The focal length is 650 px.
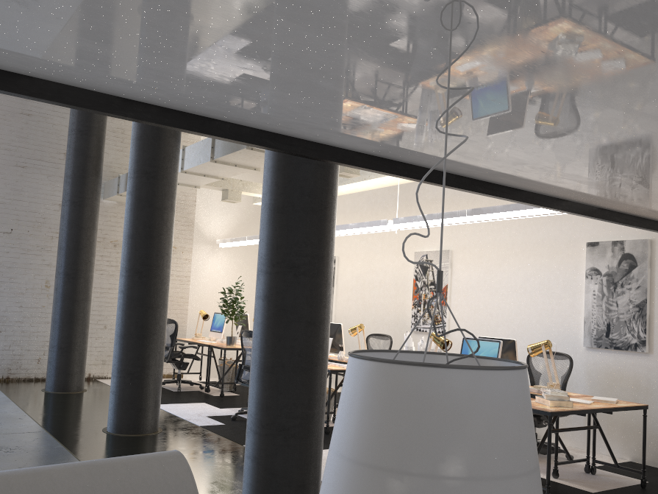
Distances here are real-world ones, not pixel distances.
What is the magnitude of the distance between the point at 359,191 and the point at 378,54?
7095 millimetres

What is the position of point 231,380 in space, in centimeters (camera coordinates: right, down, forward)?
(-154, 211, 1024)

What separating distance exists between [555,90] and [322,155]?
1.34 metres

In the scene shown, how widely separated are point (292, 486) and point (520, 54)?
306 cm

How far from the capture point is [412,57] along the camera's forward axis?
88.1 inches

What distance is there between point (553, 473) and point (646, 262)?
8.16 ft

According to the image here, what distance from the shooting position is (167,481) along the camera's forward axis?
8.37 ft

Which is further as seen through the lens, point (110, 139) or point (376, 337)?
point (110, 139)

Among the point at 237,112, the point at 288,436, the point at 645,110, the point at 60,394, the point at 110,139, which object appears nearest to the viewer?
the point at 645,110

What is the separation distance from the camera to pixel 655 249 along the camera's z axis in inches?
268

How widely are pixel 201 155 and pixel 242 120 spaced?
470cm

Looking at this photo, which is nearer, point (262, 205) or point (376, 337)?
point (262, 205)

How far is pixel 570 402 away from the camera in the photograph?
526cm

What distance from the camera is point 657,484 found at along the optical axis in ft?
19.1

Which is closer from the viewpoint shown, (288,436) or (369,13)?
(369,13)

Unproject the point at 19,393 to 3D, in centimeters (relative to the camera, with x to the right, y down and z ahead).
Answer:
(-425, 201, 892)

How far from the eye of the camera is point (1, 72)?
2614mm

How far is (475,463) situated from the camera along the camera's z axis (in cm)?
102

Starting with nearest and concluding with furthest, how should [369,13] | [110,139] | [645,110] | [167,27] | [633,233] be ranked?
[369,13] < [167,27] < [645,110] < [633,233] < [110,139]

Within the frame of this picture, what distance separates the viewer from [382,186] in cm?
889

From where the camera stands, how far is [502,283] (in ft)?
27.7

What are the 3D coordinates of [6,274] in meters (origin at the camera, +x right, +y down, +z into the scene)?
(-5.02, 0.42, 10.14)

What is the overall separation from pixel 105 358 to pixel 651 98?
1010cm
